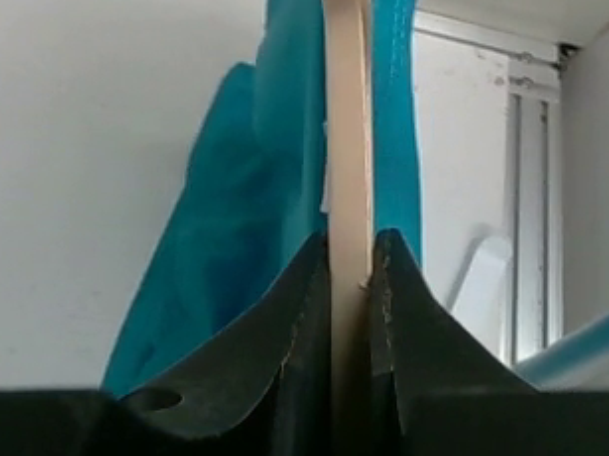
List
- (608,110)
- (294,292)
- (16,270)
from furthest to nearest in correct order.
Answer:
(608,110)
(16,270)
(294,292)

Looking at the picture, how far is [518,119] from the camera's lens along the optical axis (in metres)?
0.741

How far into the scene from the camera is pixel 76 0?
26.62 inches

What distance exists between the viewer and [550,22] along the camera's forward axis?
0.743 metres

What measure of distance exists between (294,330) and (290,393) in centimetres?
1.9

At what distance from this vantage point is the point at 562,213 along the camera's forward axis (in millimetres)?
750

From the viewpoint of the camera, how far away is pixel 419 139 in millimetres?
702

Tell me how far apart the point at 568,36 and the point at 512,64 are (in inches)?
2.64

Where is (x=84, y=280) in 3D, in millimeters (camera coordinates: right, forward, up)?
(-162, 609, -37)

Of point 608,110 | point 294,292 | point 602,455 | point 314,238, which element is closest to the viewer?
point 602,455

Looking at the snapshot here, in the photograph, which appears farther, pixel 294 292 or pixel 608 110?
pixel 608 110

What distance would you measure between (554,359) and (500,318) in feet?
1.019

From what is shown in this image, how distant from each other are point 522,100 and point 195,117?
1.043ft

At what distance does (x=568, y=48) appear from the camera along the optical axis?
2.601 ft

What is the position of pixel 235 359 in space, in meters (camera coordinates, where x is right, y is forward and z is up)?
(-0.007, 0.089, -0.014)

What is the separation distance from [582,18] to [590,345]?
499 millimetres

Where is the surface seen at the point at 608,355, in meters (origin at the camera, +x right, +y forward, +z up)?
(0.122, 0.311, -0.052)

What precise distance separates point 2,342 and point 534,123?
49.6 centimetres

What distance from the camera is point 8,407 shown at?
0.119 ft

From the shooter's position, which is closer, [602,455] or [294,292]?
[602,455]

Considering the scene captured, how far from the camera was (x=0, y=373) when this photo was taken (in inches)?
22.79

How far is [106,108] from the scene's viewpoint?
0.653 meters

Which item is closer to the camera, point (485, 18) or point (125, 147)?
point (125, 147)
